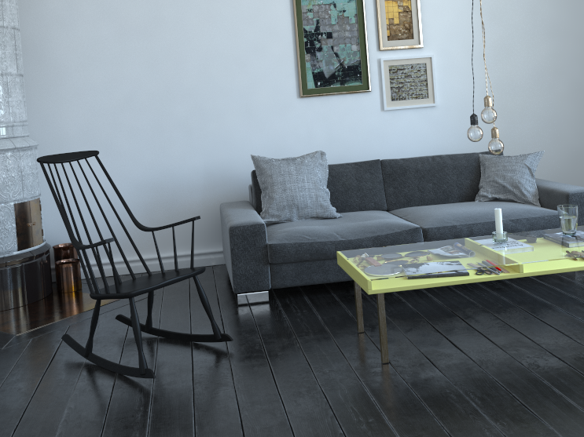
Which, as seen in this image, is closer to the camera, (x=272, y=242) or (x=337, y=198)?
(x=272, y=242)

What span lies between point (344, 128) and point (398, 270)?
20.1 ft

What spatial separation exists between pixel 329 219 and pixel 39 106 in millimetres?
2262

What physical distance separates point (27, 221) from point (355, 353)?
8.04 feet

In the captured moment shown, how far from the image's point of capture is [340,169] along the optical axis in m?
4.98

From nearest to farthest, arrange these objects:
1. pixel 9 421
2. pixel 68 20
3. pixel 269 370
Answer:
pixel 9 421, pixel 269 370, pixel 68 20

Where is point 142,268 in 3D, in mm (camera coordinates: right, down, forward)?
(-1110, 367, 5226)

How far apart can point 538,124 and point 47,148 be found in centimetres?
382

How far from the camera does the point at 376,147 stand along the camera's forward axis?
17.7ft

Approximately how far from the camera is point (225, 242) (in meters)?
4.59

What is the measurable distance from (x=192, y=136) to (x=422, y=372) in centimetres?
275

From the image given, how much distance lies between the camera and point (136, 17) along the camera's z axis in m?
4.95

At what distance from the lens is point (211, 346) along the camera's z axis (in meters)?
3.57

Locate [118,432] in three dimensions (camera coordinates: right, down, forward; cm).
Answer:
(-65, 79, 272)

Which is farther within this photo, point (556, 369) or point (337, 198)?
point (337, 198)

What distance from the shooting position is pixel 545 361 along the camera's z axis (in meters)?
3.11

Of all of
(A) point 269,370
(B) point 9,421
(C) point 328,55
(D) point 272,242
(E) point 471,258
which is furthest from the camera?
(E) point 471,258

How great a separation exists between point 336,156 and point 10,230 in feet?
7.86

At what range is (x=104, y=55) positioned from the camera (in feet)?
16.3

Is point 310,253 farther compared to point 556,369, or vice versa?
point 310,253

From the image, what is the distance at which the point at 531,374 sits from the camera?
299 centimetres

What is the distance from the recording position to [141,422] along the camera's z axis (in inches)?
110

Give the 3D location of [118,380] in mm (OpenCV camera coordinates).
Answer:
(-780, 716, 3226)
